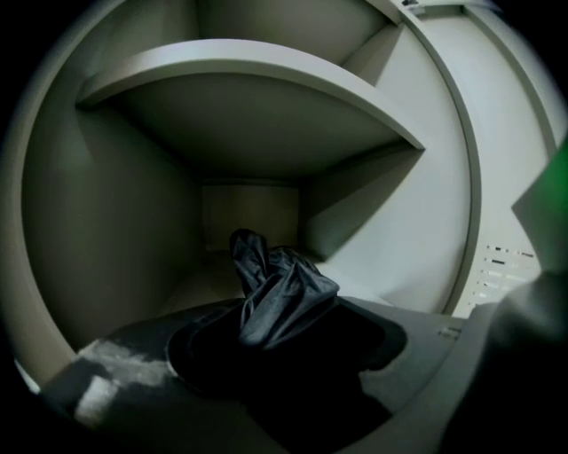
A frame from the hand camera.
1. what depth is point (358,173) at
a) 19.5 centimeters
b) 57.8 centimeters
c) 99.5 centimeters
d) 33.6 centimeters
a
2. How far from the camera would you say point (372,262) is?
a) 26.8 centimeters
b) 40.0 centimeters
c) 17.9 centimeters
c
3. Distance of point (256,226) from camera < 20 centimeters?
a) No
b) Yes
a
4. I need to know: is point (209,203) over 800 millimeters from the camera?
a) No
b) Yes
a
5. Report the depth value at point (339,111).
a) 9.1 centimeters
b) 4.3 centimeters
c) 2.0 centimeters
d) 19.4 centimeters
a
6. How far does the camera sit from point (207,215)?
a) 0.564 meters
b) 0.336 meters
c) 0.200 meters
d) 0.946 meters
b
